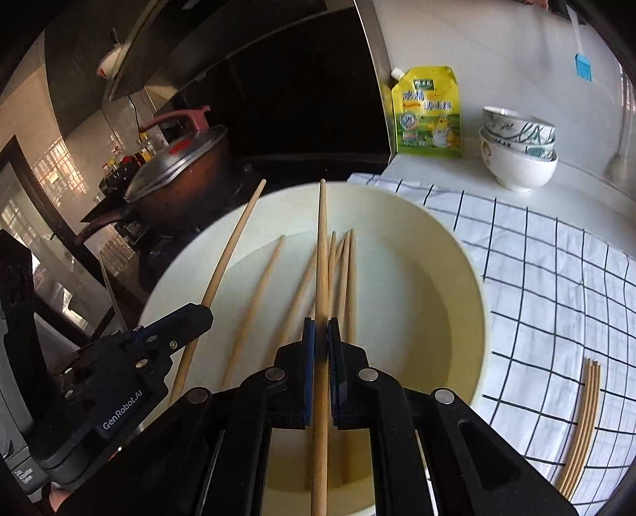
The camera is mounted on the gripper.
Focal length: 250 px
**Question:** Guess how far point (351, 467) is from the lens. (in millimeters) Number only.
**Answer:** 117

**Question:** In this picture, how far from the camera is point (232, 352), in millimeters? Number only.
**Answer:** 210

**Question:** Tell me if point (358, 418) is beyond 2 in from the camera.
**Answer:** Yes

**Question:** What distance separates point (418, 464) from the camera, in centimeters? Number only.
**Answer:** 4

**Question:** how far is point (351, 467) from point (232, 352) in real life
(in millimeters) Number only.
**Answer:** 147

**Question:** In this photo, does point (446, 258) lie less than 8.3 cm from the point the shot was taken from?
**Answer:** No

